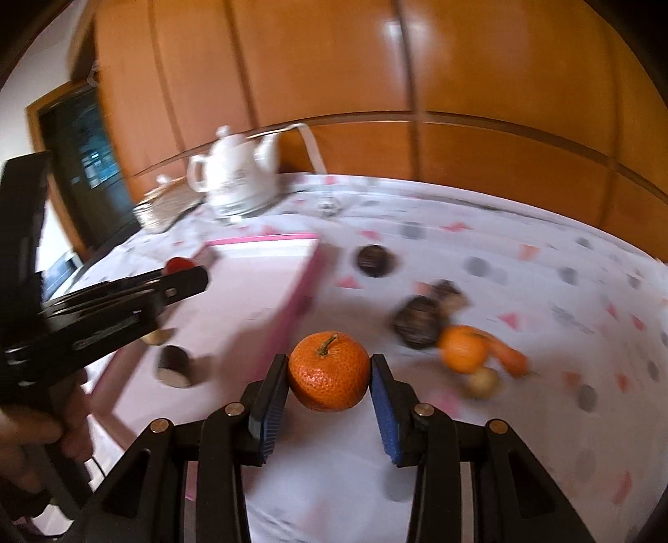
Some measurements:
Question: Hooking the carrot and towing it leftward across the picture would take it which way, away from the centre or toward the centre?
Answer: toward the centre

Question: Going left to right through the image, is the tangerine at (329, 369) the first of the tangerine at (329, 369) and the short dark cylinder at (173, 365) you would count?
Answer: no

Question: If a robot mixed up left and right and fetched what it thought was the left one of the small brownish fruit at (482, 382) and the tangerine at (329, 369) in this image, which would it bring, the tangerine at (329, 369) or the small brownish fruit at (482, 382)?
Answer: the small brownish fruit

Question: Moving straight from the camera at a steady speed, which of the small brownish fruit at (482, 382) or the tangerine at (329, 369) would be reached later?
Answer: the small brownish fruit

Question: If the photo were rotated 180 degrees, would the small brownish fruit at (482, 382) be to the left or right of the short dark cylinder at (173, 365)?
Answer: left

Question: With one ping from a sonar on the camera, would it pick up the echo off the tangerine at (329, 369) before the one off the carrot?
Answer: yes

